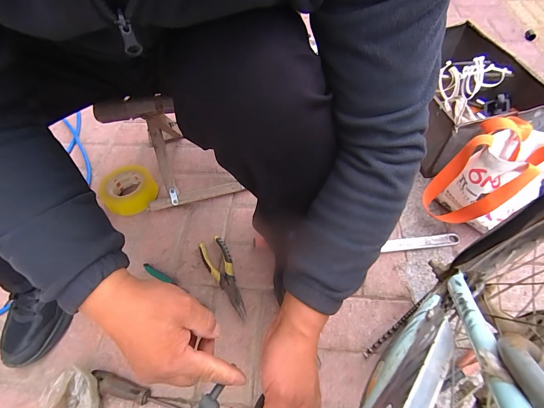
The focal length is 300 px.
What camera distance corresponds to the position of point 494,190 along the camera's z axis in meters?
0.552

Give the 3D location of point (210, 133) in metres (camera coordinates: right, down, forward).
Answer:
(-0.057, -0.066, 0.274)

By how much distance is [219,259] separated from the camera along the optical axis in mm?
654

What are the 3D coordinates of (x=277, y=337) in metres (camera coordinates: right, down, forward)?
(0.006, 0.143, 0.318)

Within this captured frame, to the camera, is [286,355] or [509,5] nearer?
[286,355]

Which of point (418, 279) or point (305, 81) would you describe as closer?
point (305, 81)

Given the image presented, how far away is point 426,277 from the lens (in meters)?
0.610

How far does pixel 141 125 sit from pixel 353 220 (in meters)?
0.801

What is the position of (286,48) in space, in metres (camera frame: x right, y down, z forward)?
(0.011, -0.117, 0.222)

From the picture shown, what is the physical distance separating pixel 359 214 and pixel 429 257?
16.71 inches

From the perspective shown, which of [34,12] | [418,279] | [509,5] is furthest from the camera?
[509,5]

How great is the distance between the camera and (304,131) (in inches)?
10.81

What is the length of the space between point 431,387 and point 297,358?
0.126m

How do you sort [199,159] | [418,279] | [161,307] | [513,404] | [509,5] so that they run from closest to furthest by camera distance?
[513,404], [161,307], [418,279], [199,159], [509,5]

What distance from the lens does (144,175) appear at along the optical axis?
734 millimetres

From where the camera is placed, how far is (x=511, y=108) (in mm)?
739

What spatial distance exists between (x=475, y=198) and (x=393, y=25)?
477 mm

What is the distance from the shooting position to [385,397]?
0.789ft

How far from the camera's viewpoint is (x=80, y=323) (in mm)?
578

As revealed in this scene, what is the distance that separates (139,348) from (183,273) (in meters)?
0.366

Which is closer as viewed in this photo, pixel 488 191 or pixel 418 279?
pixel 488 191

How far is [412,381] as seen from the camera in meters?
0.227

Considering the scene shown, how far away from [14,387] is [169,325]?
485 millimetres
